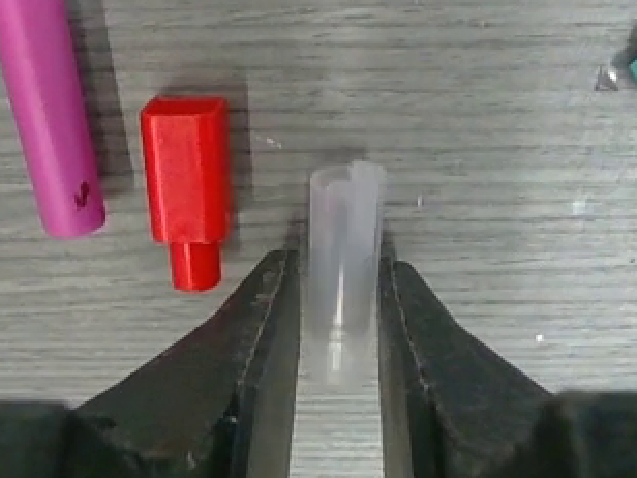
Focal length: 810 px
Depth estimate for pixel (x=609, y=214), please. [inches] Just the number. 5.8
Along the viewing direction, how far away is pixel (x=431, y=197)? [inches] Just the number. 5.8
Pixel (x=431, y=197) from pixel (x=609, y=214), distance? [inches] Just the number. 1.3
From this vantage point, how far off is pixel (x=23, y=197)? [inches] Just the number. 6.0
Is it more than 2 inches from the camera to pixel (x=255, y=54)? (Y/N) Y
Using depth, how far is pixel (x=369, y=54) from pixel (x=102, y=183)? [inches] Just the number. 2.1
